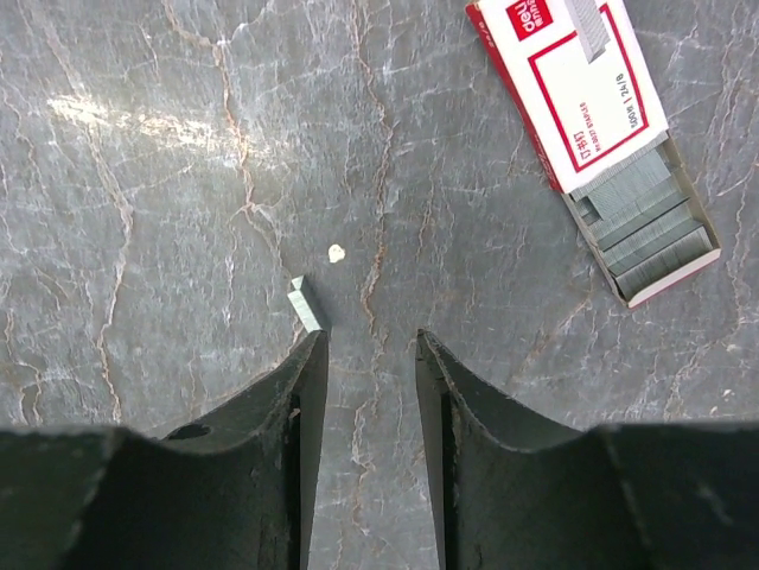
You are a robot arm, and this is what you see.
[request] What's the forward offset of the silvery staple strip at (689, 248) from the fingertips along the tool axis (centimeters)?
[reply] 3.9 centimetres
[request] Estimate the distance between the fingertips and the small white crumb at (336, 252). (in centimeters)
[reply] 4.3 centimetres
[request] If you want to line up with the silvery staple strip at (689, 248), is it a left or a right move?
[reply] Right
